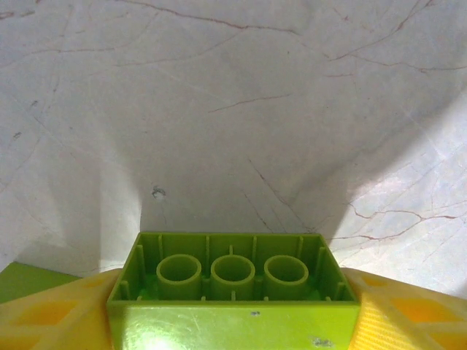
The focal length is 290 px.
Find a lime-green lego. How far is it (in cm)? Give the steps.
Location: (190, 291)
Endpoints: (112, 290), (351, 290)
Size in the image = 351 - 112 = 239 px
Actual size ≈ 6.3 cm
Depth = focal length · actual size / size in the image = 290 · 6.3 / 239 = 7.6 cm
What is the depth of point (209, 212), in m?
0.096
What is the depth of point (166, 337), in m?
0.075
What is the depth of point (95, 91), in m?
0.081
